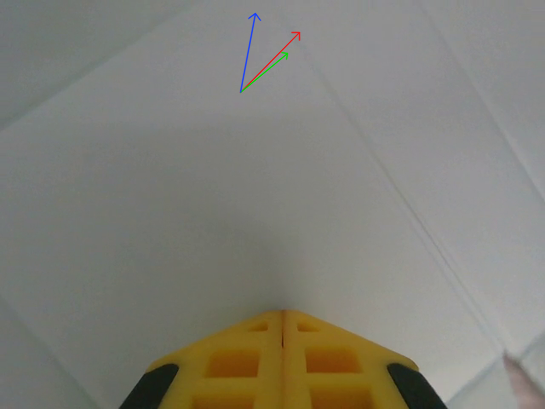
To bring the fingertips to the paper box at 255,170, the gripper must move 1 cm left, 4 cm up and 2 cm forward.
